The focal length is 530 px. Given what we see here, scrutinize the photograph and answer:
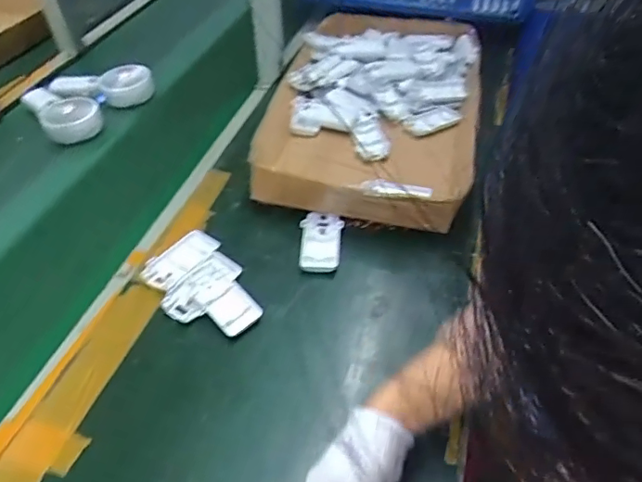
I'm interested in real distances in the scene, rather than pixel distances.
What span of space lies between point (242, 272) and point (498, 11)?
2.512 ft

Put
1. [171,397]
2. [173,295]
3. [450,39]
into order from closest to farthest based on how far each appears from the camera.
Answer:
[171,397]
[173,295]
[450,39]

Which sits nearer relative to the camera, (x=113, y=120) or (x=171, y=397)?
(x=171, y=397)

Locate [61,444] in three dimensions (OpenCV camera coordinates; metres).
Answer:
(-0.249, 0.195, 0.505)

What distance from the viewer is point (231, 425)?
508mm

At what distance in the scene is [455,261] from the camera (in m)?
0.66

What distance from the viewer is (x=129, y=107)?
907 mm

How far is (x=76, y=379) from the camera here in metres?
0.56

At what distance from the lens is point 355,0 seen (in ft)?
3.52

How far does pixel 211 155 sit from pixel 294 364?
0.45 meters

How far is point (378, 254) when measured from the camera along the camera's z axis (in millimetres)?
675

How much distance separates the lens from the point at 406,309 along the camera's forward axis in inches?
24.14

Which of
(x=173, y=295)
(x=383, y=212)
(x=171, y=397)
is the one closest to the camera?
(x=171, y=397)

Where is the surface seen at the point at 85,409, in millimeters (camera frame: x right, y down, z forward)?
(-242, 173, 541)

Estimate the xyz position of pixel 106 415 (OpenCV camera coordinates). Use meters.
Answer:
(-0.212, 0.173, 0.520)

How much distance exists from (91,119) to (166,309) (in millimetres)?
399

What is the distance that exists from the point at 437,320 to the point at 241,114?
50.6 cm

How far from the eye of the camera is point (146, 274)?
0.63 metres

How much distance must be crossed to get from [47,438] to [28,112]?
2.029 feet

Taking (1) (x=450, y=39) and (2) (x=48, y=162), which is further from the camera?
(1) (x=450, y=39)

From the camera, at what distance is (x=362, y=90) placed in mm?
903

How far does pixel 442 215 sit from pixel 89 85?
661 millimetres

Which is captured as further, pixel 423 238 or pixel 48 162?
pixel 48 162
